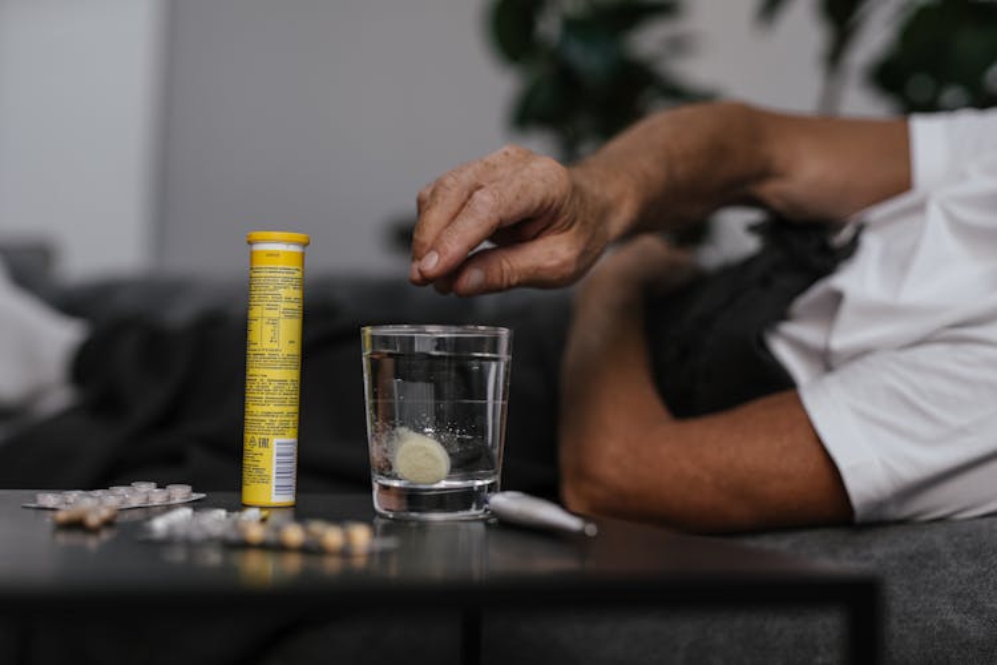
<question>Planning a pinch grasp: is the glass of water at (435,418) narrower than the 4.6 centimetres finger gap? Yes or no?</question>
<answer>No.</answer>
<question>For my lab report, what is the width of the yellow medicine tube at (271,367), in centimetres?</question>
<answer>2.7 centimetres.</answer>
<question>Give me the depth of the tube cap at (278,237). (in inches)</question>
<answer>31.8 inches.</answer>
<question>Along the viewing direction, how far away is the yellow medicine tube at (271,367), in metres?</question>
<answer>0.813 metres.</answer>
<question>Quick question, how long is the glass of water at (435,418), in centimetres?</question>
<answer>9.7 centimetres.</answer>
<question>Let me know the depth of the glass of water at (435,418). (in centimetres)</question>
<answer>76.9 centimetres.</answer>
